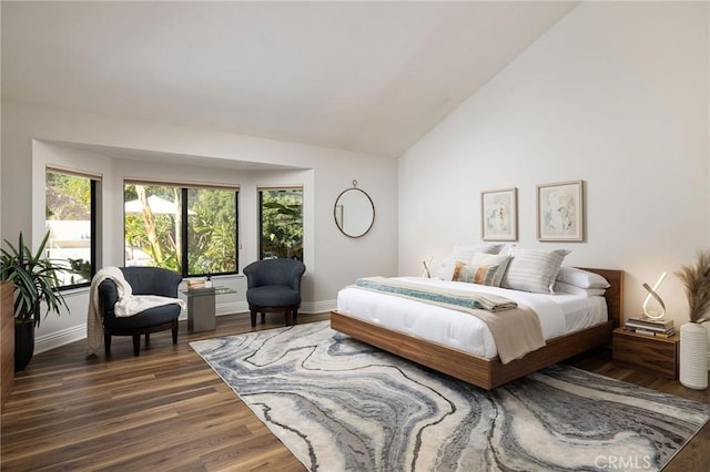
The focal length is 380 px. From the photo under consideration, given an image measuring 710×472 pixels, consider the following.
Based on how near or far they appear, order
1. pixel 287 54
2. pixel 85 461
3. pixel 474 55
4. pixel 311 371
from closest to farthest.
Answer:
pixel 85 461 → pixel 311 371 → pixel 287 54 → pixel 474 55

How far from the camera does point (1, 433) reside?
87.4 inches

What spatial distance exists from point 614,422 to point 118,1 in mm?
4492

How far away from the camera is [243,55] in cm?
369

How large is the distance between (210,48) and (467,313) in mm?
3222

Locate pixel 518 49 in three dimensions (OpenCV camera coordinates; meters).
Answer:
(1.93, -2.20, 4.53)

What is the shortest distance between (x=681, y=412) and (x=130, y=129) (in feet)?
17.5

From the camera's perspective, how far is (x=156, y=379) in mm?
3059

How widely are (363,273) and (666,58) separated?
4.25 meters

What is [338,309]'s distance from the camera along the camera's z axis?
4141 millimetres

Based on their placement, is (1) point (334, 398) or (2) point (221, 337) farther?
(2) point (221, 337)

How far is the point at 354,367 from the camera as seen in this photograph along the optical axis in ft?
10.8

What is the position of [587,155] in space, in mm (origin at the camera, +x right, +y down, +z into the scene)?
(2412, -835, 3986)

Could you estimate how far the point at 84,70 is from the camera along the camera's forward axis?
11.3 ft

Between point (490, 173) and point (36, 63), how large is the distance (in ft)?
15.7

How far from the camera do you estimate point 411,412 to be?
2482mm

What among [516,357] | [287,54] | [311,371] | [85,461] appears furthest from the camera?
[287,54]

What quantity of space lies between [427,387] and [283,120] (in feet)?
11.5

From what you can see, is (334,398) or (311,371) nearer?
(334,398)

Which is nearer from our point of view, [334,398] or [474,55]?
[334,398]

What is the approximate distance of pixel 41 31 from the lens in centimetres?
301

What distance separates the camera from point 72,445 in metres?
2.12

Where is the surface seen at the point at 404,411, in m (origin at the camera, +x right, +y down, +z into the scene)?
(0.32, 1.14, 2.50)
